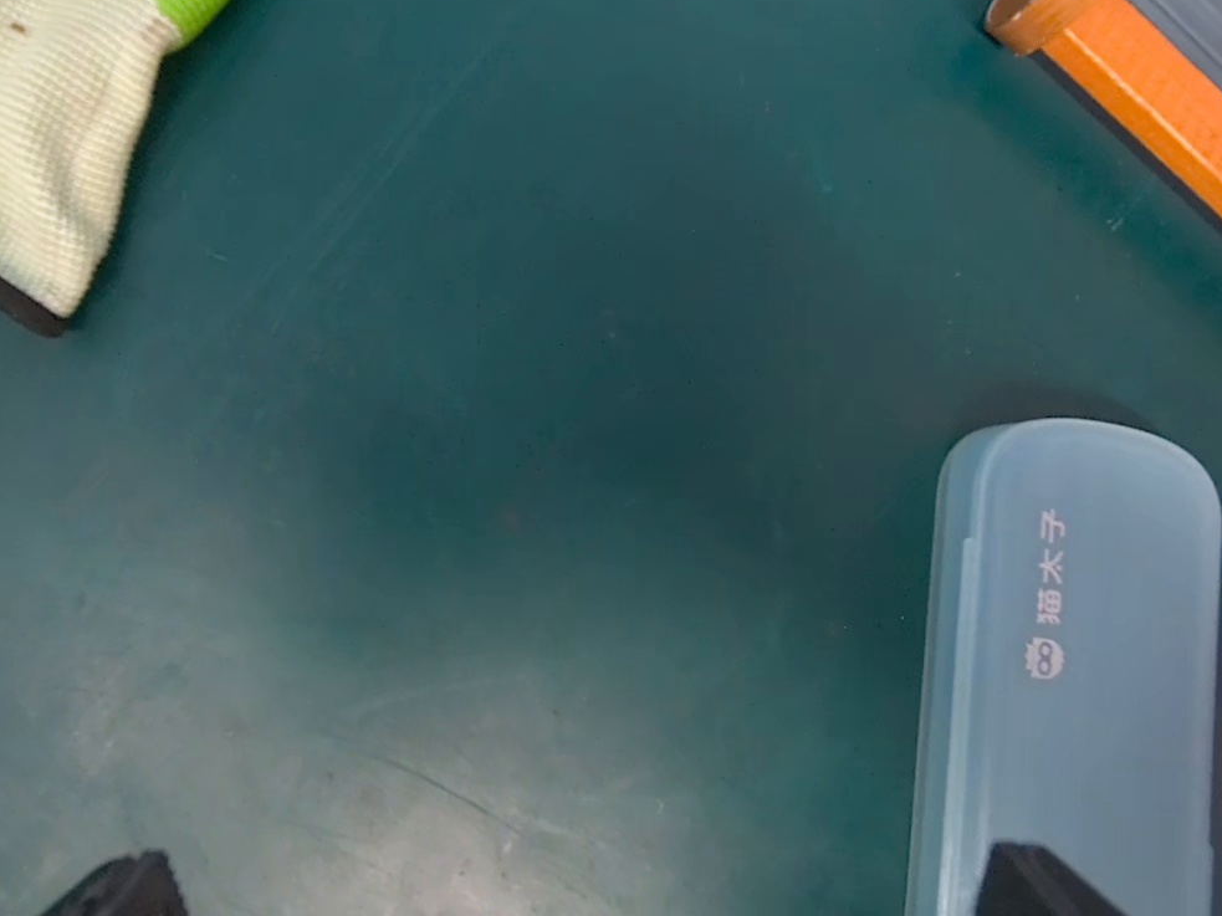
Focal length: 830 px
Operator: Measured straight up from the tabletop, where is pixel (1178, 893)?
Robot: Its height is 1.6 centimeters.
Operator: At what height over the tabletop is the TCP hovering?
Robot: I'd estimate 9.4 centimeters.
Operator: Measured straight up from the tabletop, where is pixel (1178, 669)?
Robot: Its height is 1.6 centimeters.
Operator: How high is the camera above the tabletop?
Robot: The camera is at 19.0 centimeters.
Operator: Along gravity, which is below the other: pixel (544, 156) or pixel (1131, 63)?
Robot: It's pixel (544, 156).
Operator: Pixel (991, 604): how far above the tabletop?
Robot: It's 1.5 centimeters up.
